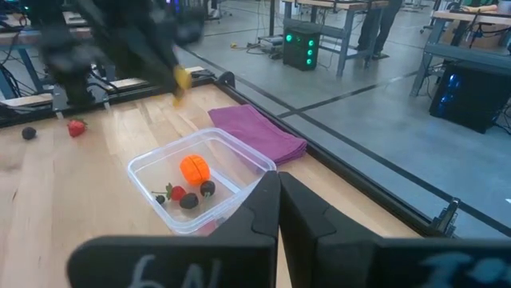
Set the gripper width for the orange ball: how wide is it? Tell me briefly.
The width of the orange ball is 4.0 cm.

Tell me the distance from the camera to the orange ball. Answer in a sentence.
From where the picture was taken, the orange ball is about 41.0 cm away.

Where along the depth axis is the tupperware, counting from the camera? Tell me briefly.
The tupperware sits 41.7 cm from the camera.

